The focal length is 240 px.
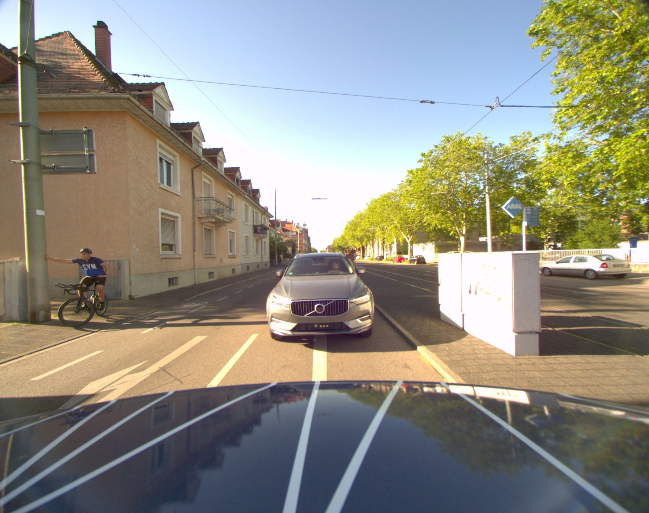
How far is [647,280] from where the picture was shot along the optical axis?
13092mm

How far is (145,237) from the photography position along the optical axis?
32.6 feet

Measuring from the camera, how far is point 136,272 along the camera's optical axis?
9.42 m

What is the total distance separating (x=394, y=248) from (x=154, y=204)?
66326 mm

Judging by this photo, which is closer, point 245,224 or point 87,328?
point 87,328

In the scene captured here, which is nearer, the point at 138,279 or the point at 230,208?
the point at 138,279

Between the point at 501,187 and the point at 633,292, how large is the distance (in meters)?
23.9

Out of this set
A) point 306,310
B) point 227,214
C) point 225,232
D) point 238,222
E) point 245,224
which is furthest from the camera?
point 245,224

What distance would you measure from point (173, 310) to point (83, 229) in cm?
486

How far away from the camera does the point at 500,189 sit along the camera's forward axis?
26.9m

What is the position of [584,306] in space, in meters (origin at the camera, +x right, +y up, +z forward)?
(7.13, -1.38, 6.90)

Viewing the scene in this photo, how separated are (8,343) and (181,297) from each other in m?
5.56

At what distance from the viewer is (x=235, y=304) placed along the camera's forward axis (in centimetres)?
914

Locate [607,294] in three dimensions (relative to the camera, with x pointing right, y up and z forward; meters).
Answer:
(9.92, -1.33, 8.86)

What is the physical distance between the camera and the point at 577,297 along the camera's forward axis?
325 inches

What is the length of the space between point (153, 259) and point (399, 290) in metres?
10.8

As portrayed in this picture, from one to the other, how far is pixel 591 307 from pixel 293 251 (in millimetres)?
65795

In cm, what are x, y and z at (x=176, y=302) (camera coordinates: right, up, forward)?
(-591, -182, 945)

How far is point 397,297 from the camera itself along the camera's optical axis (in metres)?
9.01

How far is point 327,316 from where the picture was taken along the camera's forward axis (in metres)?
3.66

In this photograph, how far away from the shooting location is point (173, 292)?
11.6 metres

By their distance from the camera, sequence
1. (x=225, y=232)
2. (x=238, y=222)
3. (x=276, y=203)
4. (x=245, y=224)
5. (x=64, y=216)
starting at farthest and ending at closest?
(x=276, y=203)
(x=245, y=224)
(x=238, y=222)
(x=225, y=232)
(x=64, y=216)
